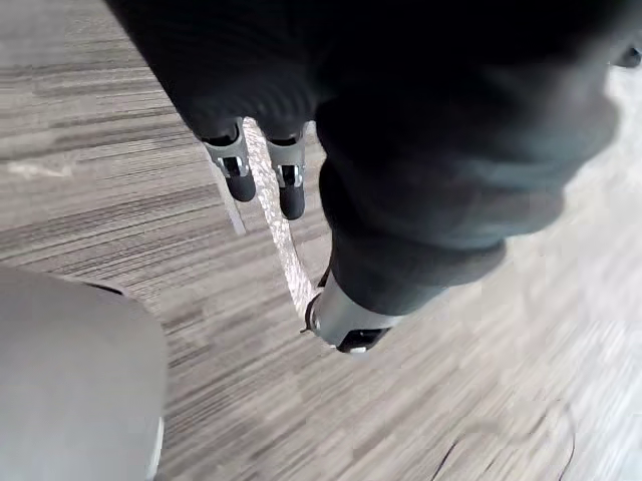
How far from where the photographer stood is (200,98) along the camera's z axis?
7.1 cm

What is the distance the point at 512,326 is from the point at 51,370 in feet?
4.21

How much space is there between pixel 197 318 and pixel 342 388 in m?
0.38

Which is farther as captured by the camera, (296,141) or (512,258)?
(512,258)

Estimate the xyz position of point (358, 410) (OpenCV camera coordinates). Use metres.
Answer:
(0.068, 0.388, 0.749)

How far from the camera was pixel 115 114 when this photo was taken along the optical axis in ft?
1.66

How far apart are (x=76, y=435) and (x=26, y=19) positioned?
661 mm

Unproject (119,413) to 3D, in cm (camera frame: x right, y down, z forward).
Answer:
(-7.9, 6.0, 11.3)

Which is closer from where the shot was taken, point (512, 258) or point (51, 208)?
point (51, 208)

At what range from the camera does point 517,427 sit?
110.5cm

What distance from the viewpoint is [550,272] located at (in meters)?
1.28

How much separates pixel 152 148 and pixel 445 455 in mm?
1085

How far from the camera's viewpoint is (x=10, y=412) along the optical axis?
88mm

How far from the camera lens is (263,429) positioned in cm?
62.7

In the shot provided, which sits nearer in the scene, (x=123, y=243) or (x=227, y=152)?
(x=227, y=152)

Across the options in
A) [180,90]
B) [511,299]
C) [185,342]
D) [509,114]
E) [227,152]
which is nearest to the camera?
[509,114]

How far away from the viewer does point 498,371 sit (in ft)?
3.46

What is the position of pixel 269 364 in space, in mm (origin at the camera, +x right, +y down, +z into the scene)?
(-129, 235, 638)

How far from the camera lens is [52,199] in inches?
18.02

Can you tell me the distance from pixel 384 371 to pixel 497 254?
78.7 centimetres

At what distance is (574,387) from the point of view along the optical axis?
1.36 m

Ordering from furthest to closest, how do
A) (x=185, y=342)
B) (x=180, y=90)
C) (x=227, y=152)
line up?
(x=185, y=342) → (x=227, y=152) → (x=180, y=90)

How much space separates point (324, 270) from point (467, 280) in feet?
2.06
